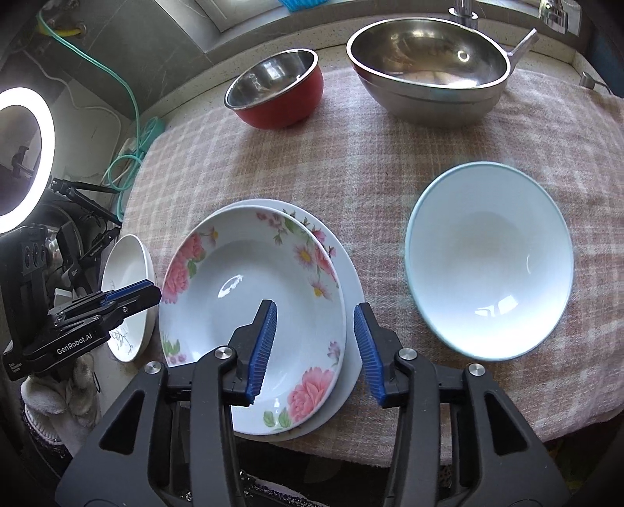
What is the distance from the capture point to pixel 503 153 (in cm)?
15.4

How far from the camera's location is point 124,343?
0.829ft

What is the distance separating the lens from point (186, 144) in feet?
1.047

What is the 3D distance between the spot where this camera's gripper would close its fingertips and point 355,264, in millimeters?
63

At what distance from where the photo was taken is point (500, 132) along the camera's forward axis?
0.159 metres

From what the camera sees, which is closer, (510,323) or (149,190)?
(510,323)

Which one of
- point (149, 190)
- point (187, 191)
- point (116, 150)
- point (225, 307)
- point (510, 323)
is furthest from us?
point (116, 150)

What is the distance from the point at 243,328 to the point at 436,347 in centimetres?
13.2

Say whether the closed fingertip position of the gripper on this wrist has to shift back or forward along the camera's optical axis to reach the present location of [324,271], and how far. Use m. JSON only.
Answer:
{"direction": "forward", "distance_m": 0.019}

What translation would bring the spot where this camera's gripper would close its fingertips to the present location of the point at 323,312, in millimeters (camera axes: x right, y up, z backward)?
(5, -5, -21)

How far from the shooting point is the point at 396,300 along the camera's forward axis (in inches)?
6.43

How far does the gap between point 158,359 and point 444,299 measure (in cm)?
31.3

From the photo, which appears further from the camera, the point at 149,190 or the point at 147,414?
the point at 149,190

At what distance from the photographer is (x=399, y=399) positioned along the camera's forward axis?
64 millimetres

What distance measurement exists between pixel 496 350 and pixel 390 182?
147mm

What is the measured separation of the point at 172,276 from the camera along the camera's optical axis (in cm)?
19.7

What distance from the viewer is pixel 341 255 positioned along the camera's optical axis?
15.8cm

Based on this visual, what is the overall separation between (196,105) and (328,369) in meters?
0.553

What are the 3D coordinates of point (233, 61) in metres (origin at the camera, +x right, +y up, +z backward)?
(-0.160, 0.371, -0.356)

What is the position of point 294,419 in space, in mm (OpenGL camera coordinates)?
(-12, -113, -128)

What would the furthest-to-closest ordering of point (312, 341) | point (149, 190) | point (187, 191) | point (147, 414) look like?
1. point (149, 190)
2. point (187, 191)
3. point (312, 341)
4. point (147, 414)

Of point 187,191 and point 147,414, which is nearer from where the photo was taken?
point 147,414

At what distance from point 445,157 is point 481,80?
87mm

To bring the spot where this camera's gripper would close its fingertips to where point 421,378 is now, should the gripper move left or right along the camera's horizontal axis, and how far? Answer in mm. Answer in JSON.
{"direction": "right", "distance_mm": 34}

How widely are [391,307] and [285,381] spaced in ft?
0.309

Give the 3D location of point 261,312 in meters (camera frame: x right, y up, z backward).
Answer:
(-0.024, -0.031, -0.108)

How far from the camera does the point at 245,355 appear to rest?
79 millimetres
